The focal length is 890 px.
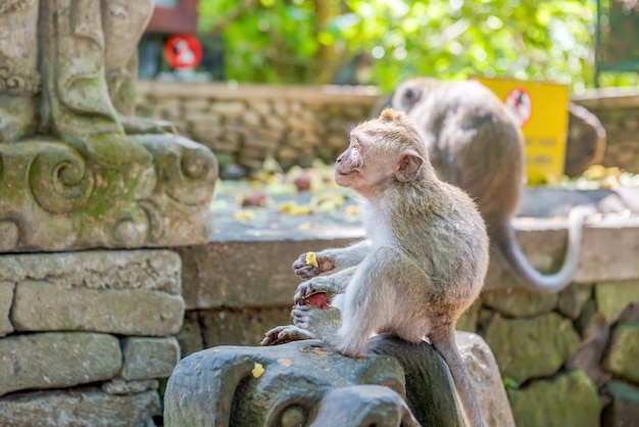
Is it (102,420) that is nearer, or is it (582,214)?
(102,420)

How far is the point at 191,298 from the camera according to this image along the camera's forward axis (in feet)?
13.4

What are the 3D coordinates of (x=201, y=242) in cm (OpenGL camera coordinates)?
(-51, -13, -384)

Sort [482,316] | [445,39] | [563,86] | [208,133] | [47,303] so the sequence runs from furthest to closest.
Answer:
[445,39], [208,133], [563,86], [482,316], [47,303]

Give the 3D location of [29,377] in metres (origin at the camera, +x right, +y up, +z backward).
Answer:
(-1.17, -0.66, -3.57)

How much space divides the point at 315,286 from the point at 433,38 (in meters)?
9.63

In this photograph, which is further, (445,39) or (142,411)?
(445,39)

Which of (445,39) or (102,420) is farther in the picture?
(445,39)

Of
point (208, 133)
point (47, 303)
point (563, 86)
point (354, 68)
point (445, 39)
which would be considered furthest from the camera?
point (354, 68)

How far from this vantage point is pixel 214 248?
4.08 meters

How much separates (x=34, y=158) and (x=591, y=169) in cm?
633

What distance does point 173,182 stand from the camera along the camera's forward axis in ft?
12.3

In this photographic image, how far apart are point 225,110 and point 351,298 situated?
693cm

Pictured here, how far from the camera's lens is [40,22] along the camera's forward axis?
12.1ft

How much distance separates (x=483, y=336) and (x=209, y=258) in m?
1.79

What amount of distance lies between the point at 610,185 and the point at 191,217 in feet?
14.4

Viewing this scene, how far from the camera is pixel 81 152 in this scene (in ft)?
11.8

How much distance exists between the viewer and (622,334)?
5430 mm

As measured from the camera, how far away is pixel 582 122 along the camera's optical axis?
315 inches

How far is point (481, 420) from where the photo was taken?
109 inches

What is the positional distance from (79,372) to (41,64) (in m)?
1.29

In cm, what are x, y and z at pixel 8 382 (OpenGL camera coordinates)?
(-124, -67, -354)

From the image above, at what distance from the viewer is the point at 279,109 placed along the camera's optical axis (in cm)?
966
